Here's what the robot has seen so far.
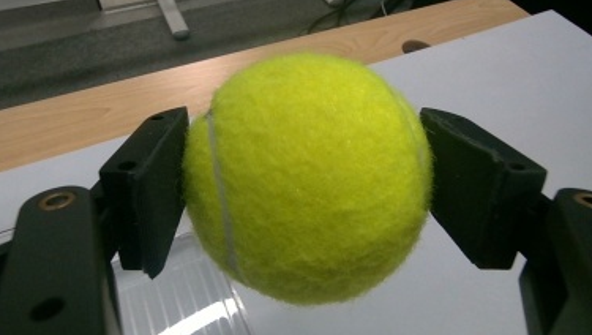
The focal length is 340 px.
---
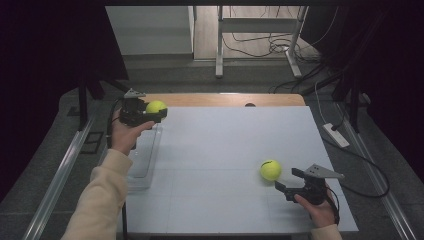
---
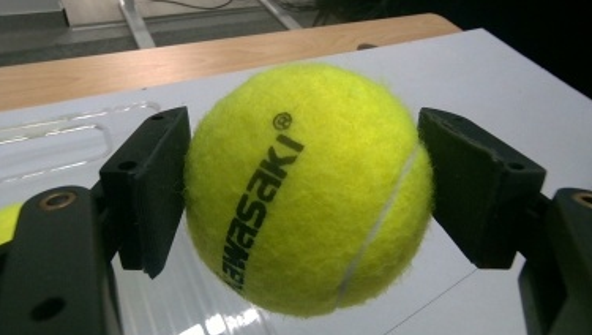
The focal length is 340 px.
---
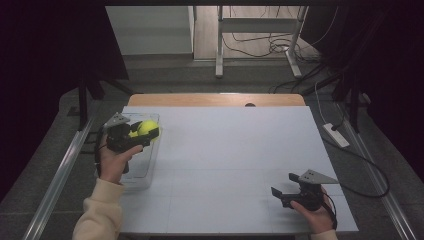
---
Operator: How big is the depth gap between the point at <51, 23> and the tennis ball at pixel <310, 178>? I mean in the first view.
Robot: 1327 millimeters
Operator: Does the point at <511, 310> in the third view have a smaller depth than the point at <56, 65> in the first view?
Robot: yes
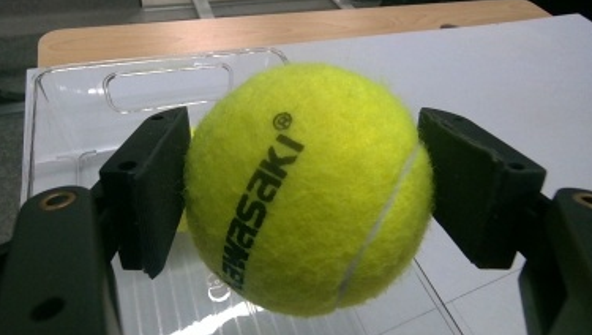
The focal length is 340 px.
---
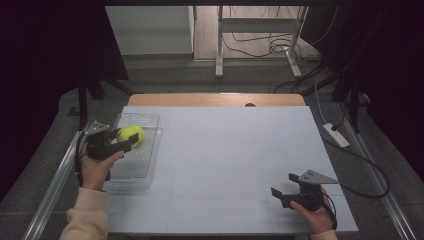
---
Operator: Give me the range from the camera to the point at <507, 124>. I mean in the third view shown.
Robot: 444 millimeters
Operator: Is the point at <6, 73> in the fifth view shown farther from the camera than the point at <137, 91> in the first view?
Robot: yes
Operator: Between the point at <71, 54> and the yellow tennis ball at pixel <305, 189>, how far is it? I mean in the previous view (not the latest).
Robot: 397 millimeters
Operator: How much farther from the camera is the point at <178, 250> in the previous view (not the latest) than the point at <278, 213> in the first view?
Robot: 150 millimeters
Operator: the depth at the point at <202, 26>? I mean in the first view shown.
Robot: 1513 millimeters
